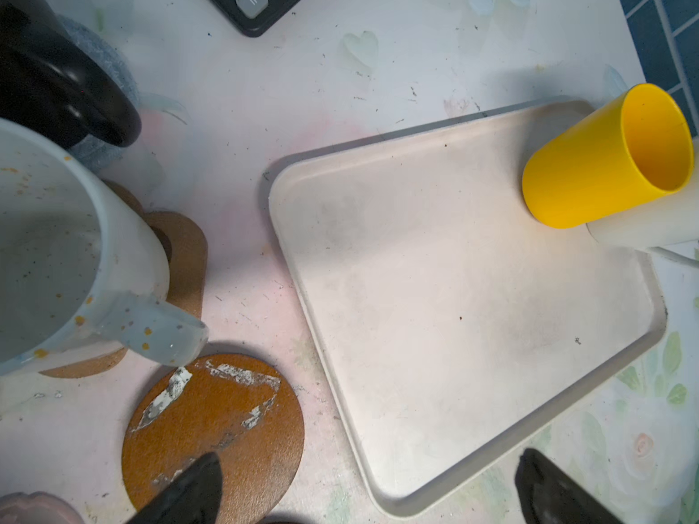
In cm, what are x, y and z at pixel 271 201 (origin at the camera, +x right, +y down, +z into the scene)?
(-5.7, -4.0, 23.1)

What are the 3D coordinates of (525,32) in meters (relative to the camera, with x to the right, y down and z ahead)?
(0.202, -0.242, 0.352)

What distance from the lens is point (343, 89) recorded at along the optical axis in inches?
10.85

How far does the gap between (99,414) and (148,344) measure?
11.8 centimetres

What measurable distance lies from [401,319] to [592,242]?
24.8 cm

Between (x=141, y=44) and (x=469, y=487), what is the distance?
0.414 metres

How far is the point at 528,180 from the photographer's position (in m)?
0.284

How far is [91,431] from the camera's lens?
0.626ft

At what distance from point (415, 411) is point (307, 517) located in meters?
0.108

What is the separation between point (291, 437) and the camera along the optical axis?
20.6 cm

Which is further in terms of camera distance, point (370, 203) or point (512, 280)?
point (512, 280)

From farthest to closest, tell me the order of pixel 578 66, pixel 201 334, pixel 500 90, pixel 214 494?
1. pixel 578 66
2. pixel 500 90
3. pixel 201 334
4. pixel 214 494

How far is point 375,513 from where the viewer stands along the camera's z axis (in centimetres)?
22.1

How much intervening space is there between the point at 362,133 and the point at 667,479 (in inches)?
19.05

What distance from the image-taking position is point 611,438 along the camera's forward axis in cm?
29.0

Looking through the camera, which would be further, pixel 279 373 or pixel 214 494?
pixel 279 373

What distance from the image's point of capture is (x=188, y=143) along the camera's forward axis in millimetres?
236

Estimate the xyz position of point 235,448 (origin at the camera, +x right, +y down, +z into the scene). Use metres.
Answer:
(-0.076, 0.117, 0.198)

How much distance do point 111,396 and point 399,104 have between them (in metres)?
0.306

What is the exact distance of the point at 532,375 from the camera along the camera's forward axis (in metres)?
0.274

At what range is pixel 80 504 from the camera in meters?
0.182

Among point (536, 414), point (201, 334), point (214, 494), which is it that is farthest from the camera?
point (536, 414)

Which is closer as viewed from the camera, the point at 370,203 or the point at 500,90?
the point at 370,203
